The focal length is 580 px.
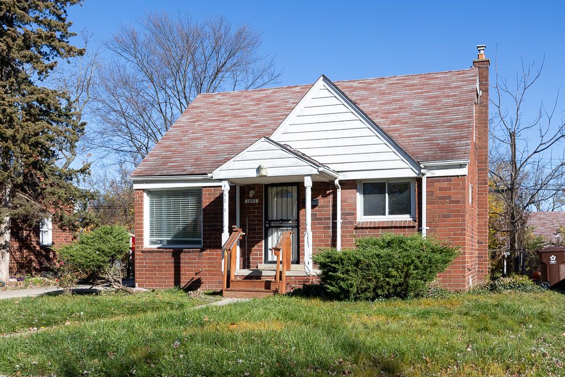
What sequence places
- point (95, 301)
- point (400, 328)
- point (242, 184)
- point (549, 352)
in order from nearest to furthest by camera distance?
point (549, 352), point (400, 328), point (95, 301), point (242, 184)

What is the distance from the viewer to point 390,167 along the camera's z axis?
1386 cm

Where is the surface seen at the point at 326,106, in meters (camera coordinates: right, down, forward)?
(1.13, -2.09, 15.00)

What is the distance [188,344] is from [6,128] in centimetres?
1369

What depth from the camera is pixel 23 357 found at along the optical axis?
6844 millimetres

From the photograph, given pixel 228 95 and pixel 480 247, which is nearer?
pixel 480 247

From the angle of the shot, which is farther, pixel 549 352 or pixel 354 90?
pixel 354 90

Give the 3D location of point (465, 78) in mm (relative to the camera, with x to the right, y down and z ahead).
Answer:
(5180, -3125, 16562)

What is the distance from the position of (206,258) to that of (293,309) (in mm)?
6080

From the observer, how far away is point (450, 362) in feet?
20.9

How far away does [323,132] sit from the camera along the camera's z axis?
49.1 feet

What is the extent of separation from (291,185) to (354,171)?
178cm

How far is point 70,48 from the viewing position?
19312mm

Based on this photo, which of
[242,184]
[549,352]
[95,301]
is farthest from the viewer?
[242,184]

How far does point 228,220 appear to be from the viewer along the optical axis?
1436cm

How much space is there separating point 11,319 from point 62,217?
10247 millimetres

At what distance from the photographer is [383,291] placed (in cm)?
1120

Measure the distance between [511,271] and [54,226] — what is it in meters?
16.0

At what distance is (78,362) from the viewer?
6.59 m

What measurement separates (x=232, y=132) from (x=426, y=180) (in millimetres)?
6112

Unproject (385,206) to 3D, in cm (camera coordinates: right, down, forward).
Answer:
(251, 44, 1424)

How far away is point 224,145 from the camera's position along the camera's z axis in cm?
1642

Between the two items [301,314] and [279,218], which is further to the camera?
[279,218]
